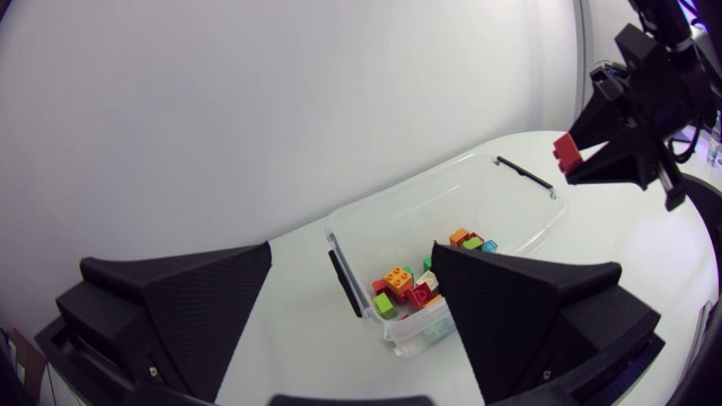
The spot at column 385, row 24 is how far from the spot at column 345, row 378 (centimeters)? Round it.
67 cm
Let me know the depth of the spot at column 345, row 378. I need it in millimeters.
289 mm
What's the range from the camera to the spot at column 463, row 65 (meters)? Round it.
0.61 m
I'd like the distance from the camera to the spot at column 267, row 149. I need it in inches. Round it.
20 in
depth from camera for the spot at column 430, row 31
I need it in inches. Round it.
21 in
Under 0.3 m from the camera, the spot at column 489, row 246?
nope
